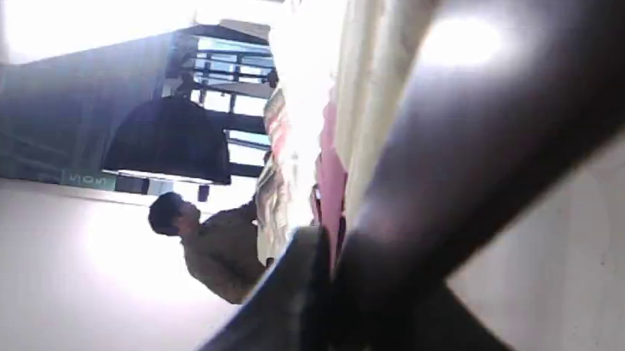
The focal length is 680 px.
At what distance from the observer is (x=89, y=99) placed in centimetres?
489.8

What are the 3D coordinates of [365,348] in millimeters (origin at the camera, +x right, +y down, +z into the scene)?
(7, 23, 95)

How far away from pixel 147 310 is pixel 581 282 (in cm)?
373.0

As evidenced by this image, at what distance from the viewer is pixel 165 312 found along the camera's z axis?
13.186ft

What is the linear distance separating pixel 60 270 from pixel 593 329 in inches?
155.04

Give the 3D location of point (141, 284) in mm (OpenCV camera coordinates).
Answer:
(-975, 616, 4053)

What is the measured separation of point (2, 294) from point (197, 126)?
1449mm

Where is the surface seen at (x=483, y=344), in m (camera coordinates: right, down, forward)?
(0.019, 0.019, 0.079)

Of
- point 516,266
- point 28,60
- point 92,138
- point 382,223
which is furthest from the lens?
point 92,138

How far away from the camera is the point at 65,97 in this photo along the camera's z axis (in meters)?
4.885

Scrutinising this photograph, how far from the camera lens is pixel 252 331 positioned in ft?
0.273

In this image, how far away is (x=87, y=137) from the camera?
16.209 feet

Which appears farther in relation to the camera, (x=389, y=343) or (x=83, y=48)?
(x=83, y=48)

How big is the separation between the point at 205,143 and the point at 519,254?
321.1cm

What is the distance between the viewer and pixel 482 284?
78.6cm

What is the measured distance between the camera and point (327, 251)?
0.107m

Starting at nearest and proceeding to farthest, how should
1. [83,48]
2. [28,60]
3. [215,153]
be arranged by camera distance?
1. [28,60]
2. [83,48]
3. [215,153]

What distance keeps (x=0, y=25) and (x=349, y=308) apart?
23.7 centimetres

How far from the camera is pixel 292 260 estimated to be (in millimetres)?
104

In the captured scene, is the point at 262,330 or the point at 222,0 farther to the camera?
the point at 222,0

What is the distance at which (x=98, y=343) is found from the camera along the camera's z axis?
396.6 centimetres

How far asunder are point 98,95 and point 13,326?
5.522 feet

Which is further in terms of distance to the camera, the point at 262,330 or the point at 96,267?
the point at 96,267
